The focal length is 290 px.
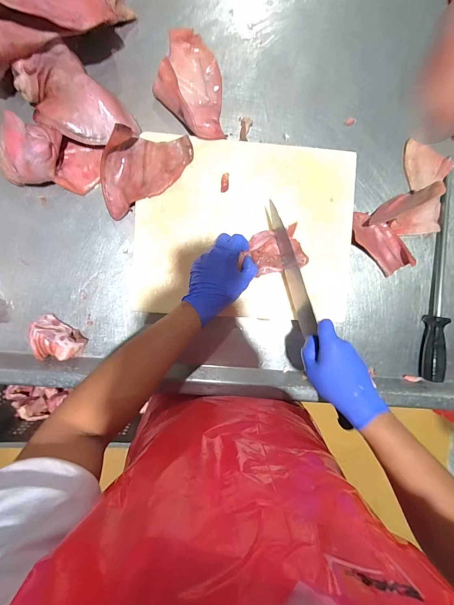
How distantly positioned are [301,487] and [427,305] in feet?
1.544

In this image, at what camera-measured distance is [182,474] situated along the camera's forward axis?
0.235 metres

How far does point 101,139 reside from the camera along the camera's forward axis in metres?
0.472

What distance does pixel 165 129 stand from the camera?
50.5cm

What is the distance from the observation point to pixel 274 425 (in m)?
0.370

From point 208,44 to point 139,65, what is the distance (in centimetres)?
12.1

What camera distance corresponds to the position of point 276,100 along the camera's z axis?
522 millimetres

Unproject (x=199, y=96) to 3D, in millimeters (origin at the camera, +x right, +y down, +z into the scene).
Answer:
(-47, -350, 493)

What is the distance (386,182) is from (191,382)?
510mm

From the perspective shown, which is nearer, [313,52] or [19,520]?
[19,520]

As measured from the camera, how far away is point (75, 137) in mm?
463

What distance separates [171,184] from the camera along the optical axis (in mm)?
486

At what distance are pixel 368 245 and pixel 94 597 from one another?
568 millimetres

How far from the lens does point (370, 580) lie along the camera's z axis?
0.533ft

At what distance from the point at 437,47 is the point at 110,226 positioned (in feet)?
2.201

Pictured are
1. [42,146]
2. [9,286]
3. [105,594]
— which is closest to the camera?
[105,594]

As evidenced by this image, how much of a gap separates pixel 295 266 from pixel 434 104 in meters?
0.415

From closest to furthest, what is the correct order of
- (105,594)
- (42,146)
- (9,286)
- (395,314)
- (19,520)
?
(105,594), (19,520), (42,146), (9,286), (395,314)

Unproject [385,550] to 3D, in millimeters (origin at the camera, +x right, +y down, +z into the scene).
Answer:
(103, 162, 189)

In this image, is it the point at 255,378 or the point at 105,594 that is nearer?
the point at 105,594

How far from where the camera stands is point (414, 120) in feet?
1.757

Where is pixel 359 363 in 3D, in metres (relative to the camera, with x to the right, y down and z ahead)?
(0.188, 0.087, 0.412)

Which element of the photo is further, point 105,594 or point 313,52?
point 313,52
